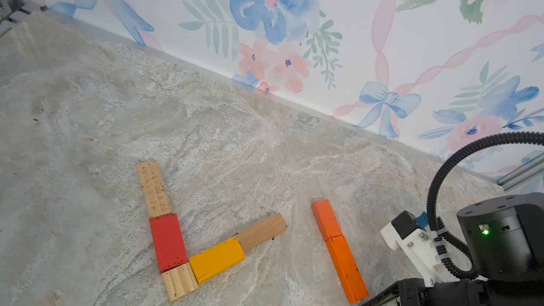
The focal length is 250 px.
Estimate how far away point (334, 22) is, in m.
0.437
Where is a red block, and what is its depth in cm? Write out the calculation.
Location: (170, 248)
Edges: (162, 215), (174, 267)
Size in the image = √((174 - 162)² + (267 - 215)²) = 53 px
Physical size ≈ 6.0 cm
Distance = focal length × physical size / size in the image = 250 × 6.0 / 53 = 28.3 cm
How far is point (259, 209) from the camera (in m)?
0.367
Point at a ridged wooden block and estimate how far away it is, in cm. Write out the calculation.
Location: (180, 279)
Edges: (174, 268), (185, 295)
Size in the image = √((185 - 174)² + (295 - 268)²) = 29 px
Physical size ≈ 3.0 cm
Distance = focal length × physical size / size in the image = 250 × 3.0 / 29 = 25.9 cm
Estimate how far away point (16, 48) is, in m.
0.338
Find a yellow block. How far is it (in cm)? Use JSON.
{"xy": [224, 255], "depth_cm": 29.9}
